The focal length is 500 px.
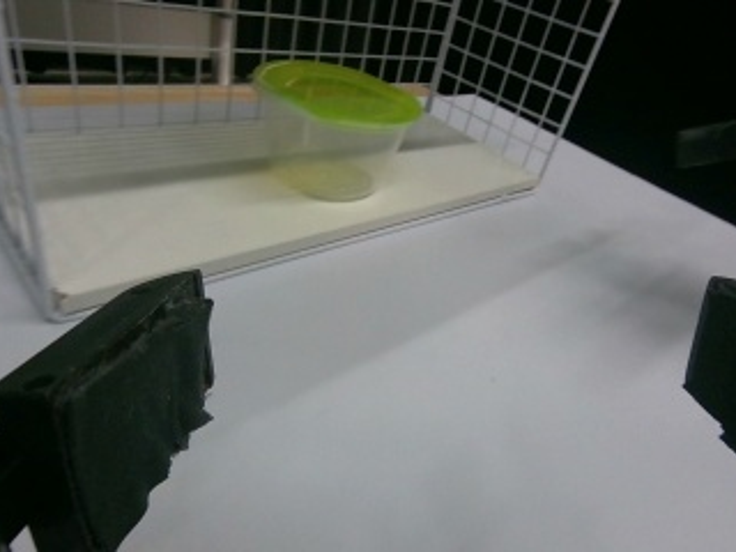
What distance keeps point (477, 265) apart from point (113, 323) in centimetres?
28.6

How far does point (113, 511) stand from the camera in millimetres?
65

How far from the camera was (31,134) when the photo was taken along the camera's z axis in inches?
12.27

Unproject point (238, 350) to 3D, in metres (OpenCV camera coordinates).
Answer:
(-0.058, 0.034, 0.230)

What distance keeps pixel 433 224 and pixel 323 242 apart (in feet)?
0.330

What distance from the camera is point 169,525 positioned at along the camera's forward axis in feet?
0.538

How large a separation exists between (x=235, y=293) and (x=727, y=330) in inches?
8.78

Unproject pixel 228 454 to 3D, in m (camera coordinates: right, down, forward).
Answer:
(-0.051, 0.066, 0.188)

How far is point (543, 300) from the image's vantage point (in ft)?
1.043

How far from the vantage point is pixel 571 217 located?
43.6cm

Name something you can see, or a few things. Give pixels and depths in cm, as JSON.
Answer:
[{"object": "tub", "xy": [334, 127], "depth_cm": 28.1}]

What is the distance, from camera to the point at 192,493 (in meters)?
0.174

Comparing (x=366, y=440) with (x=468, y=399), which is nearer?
(x=366, y=440)

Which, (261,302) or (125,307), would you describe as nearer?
(125,307)

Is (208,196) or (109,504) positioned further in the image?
(208,196)

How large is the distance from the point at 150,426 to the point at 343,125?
232 mm

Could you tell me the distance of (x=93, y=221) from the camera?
25.9cm

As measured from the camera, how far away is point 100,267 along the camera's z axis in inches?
9.15
